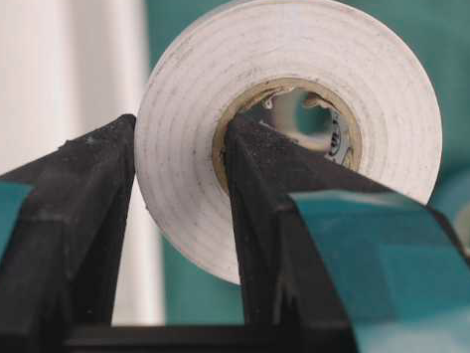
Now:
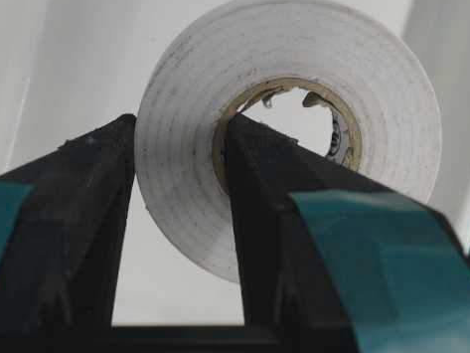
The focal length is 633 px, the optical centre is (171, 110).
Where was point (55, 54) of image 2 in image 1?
out of view
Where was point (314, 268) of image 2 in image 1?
on the gripper
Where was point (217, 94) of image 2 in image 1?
moved
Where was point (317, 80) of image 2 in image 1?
moved
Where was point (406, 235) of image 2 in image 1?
on the gripper
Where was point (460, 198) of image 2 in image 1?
hidden
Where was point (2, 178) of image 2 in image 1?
on the gripper
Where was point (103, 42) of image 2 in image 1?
out of view
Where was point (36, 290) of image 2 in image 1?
on the gripper
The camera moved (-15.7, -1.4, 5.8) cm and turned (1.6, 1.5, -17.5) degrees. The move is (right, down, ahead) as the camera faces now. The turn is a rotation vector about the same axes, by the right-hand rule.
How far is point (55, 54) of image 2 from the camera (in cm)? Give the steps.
Match in image 1: out of view, so can't triangulate
Estimated depth ≈ 28.7 cm
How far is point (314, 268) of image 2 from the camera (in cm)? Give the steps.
Match in image 1: it moves with the camera, so can't triangulate
Estimated depth ≈ 8.1 cm
